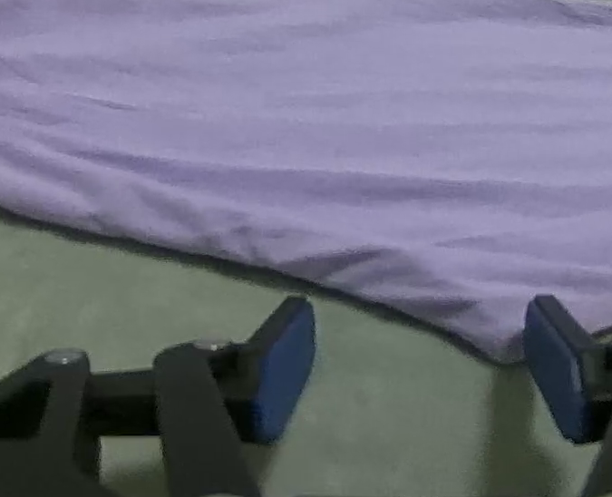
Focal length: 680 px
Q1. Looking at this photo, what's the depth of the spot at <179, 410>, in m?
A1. Somewhere near 0.089 metres.

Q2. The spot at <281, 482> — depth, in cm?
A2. Roughly 14.2 centimetres from the viewpoint.

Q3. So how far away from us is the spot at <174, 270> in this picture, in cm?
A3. The camera is 17.7 centimetres from the spot at <174, 270>.

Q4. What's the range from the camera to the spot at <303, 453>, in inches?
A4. The depth is 5.8 inches.

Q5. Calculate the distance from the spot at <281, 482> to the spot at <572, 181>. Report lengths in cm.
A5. I get 12.6 centimetres.

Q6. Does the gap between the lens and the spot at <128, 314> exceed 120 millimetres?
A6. yep

